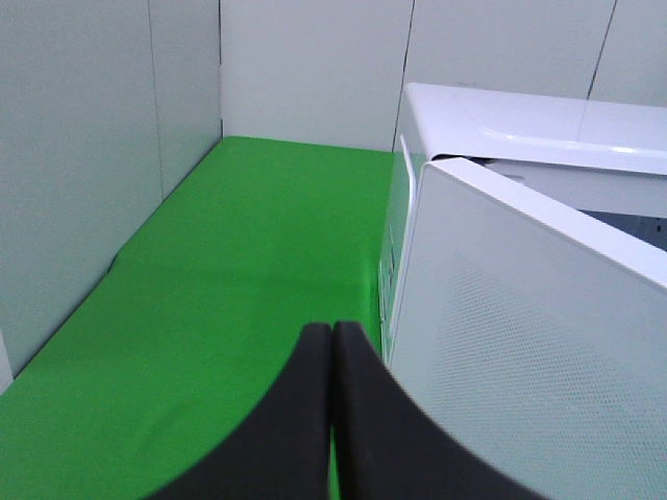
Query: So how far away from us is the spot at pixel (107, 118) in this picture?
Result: 60.2 centimeters
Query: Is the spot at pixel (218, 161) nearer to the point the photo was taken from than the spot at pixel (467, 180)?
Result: No
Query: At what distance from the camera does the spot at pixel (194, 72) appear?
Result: 86.8 centimeters
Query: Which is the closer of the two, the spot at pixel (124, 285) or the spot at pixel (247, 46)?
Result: The spot at pixel (124, 285)
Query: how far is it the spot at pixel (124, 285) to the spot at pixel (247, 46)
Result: 53.5 centimeters
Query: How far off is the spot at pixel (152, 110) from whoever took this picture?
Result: 72.2 centimeters
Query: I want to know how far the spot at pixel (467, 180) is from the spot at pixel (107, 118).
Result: 47.0 centimeters
